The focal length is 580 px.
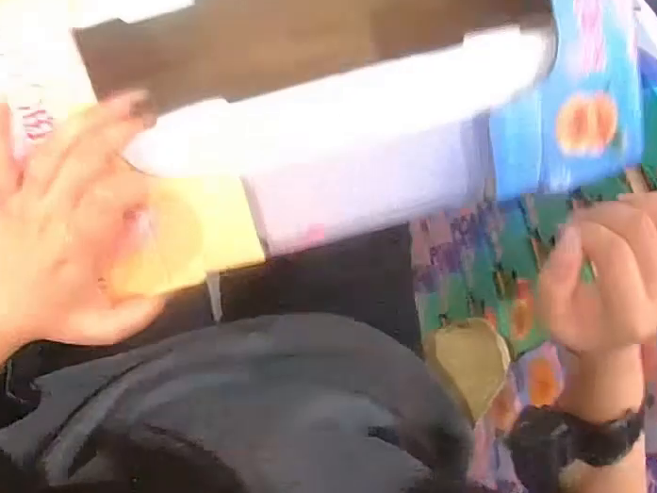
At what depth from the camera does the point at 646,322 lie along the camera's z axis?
264 mm

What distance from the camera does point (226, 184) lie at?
30.6cm

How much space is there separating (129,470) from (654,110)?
55.1 cm

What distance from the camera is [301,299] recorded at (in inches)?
17.48

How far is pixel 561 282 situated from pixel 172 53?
270 mm

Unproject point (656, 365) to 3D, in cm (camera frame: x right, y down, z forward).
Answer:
(33.3, 10.8, 49.7)

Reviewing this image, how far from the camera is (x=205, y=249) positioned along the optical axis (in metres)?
0.318

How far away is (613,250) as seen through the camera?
0.260 metres

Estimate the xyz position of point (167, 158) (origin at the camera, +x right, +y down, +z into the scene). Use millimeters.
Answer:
(-84, -47, 294)

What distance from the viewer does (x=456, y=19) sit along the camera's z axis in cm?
39.5

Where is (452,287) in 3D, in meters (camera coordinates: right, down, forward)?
(0.210, 0.065, 0.951)

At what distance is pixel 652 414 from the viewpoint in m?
0.498

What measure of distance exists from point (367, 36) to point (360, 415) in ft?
0.882

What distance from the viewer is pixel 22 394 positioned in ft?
1.029

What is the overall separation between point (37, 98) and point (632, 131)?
14.47 inches

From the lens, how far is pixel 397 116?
0.315 meters
